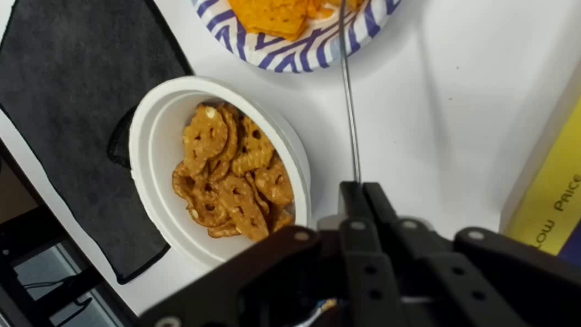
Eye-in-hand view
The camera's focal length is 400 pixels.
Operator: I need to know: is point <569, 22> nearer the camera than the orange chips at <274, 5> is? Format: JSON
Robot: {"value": true}
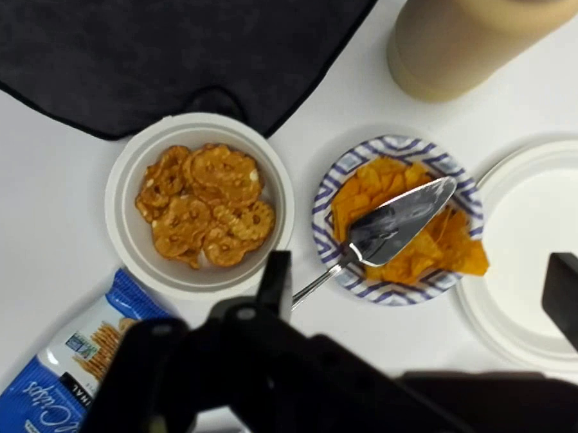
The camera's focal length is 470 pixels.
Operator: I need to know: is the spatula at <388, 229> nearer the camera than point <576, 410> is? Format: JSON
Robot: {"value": false}
